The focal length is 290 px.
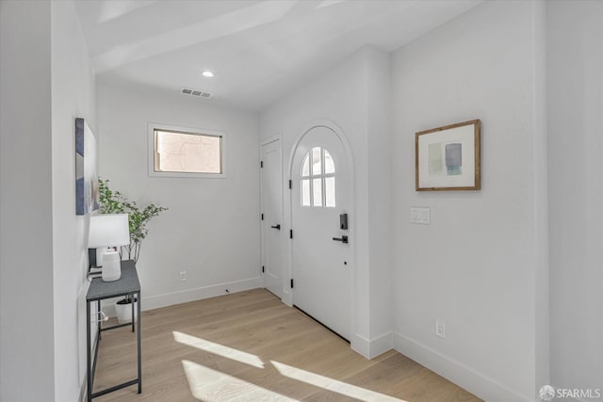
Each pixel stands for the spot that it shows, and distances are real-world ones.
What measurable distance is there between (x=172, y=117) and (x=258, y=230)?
187 cm

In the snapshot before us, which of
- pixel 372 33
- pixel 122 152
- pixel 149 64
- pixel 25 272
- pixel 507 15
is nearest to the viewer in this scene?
pixel 25 272

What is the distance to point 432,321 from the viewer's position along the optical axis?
220cm

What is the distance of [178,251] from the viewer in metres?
3.63

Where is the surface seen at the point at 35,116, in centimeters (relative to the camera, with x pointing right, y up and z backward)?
(-108, 35, -118)

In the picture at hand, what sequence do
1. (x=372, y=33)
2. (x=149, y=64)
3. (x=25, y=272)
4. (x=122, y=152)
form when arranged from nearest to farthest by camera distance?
(x=25, y=272) → (x=372, y=33) → (x=149, y=64) → (x=122, y=152)

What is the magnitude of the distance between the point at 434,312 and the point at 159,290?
3.04 meters

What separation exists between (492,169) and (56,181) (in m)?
2.35

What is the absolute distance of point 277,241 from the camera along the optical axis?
386cm

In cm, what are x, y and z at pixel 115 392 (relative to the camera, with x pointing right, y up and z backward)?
(-128, -131, -199)

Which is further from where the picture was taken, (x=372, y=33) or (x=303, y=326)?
(x=303, y=326)

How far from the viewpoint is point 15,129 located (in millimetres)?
1156

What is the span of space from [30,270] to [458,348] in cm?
248

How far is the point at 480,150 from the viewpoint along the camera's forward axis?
1.87 metres

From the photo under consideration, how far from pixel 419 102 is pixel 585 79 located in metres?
0.93

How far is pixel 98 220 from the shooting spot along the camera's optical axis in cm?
212

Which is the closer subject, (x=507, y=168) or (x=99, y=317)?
(x=507, y=168)

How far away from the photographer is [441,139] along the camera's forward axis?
2.08 m

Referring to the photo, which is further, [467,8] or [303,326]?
[303,326]

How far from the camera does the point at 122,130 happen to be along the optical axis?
3.30m

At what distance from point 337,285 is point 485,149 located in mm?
1675

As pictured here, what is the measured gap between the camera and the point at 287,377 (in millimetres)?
2143

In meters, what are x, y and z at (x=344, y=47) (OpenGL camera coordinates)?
(0.35, 1.26, -2.38)
